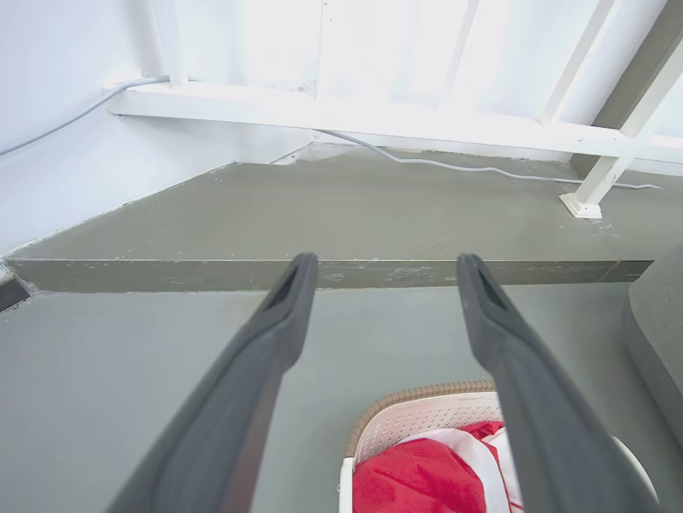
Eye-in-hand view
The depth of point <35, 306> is 0.539 meters.
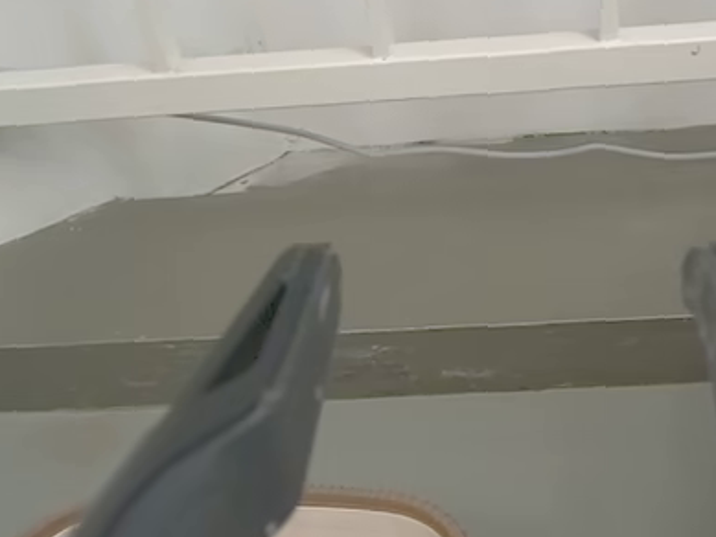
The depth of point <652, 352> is 0.732 meters.
